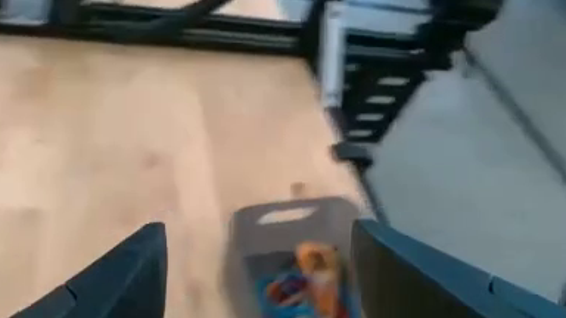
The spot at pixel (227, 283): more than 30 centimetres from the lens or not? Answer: Yes.
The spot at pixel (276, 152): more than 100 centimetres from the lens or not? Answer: No.
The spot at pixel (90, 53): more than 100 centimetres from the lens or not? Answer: No.
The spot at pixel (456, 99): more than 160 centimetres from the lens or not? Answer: Yes.
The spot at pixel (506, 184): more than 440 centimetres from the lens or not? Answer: No.
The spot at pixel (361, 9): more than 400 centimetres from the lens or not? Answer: No.
